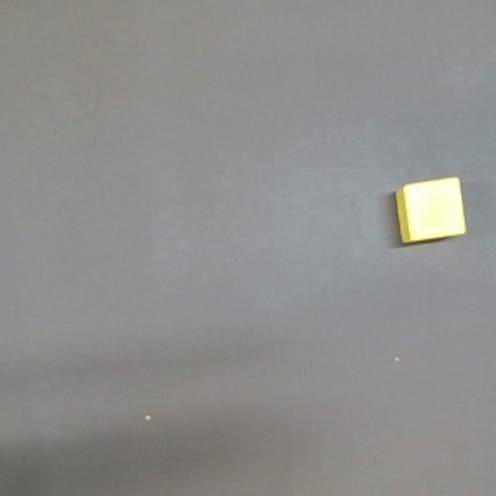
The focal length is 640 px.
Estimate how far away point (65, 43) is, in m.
0.585
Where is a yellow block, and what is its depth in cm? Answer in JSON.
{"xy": [434, 210], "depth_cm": 55.2}
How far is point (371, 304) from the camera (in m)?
0.603
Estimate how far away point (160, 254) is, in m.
0.600
